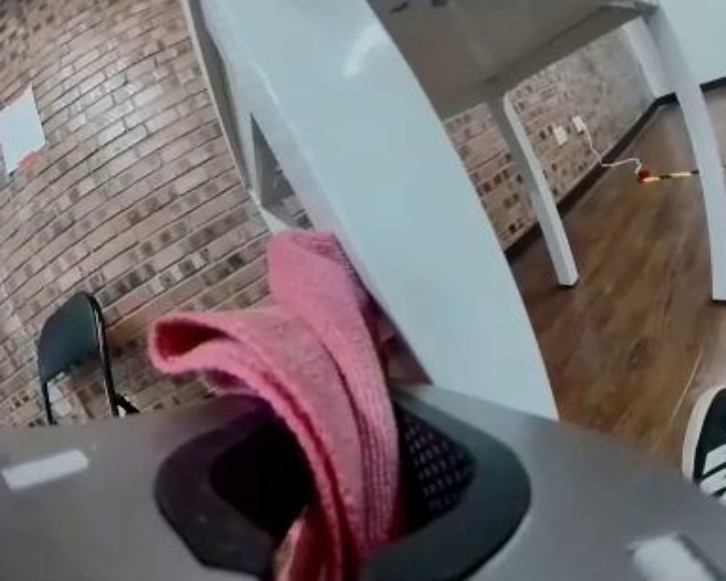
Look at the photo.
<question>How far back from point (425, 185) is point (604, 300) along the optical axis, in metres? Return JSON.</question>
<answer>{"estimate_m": 0.629}</answer>
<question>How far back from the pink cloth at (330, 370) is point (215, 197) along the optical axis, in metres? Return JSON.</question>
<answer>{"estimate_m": 0.744}</answer>
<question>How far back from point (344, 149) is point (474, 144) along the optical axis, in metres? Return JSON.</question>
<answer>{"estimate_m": 1.001}</answer>
